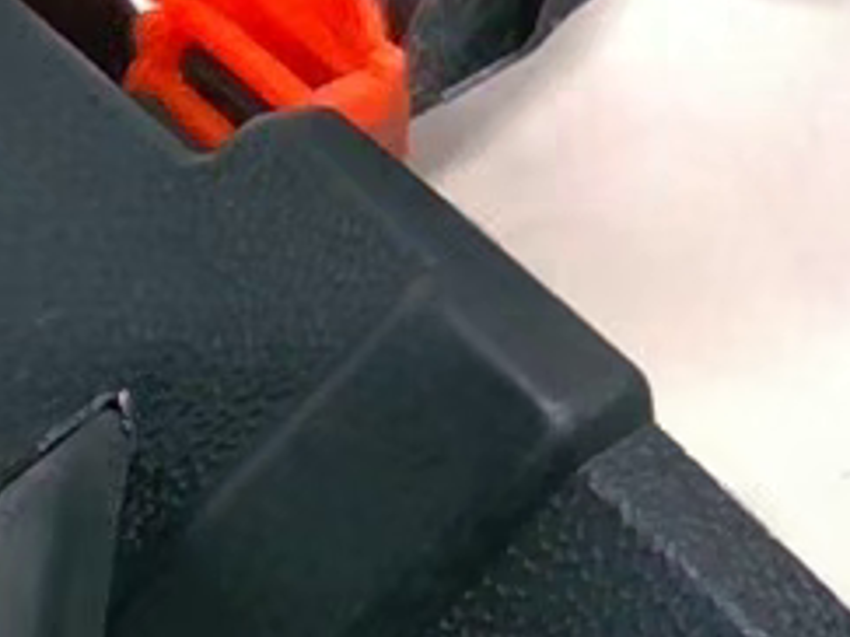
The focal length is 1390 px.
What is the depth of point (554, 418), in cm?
10.4
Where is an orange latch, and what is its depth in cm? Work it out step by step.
Position in the image: (260, 22)
Opposite edges: (139, 31), (387, 36)
Span in pixels = sqrt((387 - 139)^2 + (36 - 31)^2) = 248 px
True span ≈ 2.6 cm
Distance = focal length * true span / span in pixels = 1390 * 2.6 / 248 = 14.6 cm
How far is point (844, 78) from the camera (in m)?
0.16
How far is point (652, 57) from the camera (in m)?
0.16
